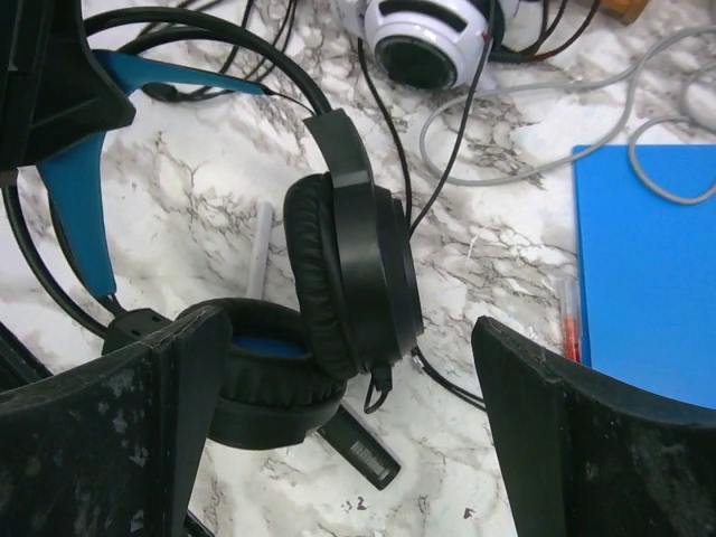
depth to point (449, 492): 32.5 cm.
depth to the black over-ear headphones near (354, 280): 19.7 cm.
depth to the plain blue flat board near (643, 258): 32.7 cm.
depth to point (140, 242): 38.5 cm.
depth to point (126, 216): 39.0 cm.
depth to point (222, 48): 40.9 cm.
